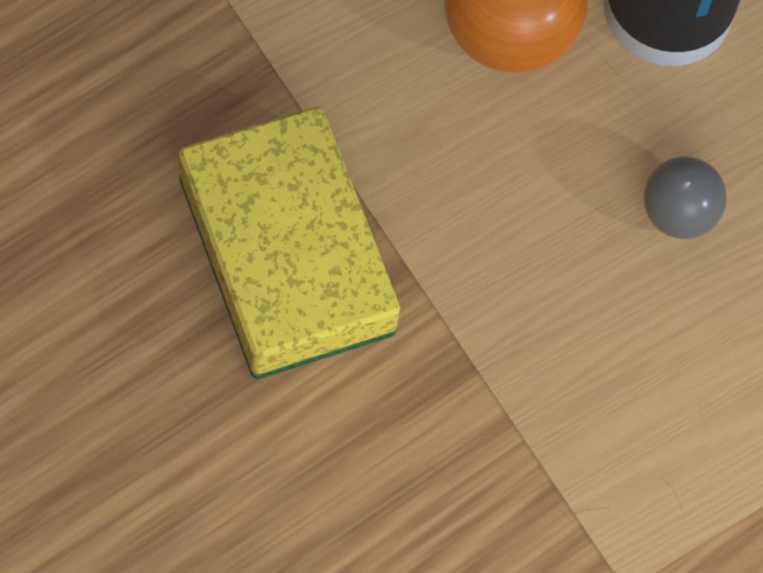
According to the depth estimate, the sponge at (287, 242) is 1.38 m from the camera.
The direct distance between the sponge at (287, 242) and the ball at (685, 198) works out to 0.18 m.
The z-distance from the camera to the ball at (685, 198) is 1.40 m.
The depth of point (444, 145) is 1.44 m.
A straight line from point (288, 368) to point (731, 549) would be 0.22 m long.
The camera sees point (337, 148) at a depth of 1.40 m.
